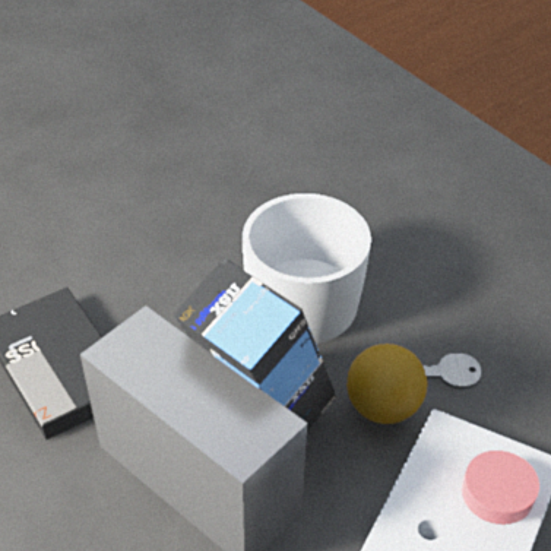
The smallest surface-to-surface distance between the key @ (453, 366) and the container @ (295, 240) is 4.0 cm.
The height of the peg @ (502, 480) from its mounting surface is 1.1 cm.
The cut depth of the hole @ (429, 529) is 1.5 cm.
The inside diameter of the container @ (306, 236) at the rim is 6.0 cm.
